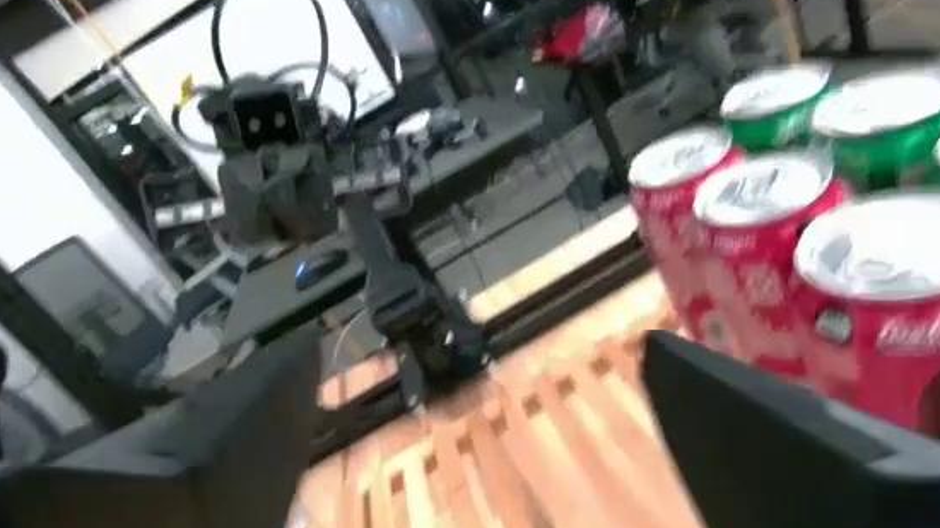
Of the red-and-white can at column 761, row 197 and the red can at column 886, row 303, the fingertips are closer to the red can.
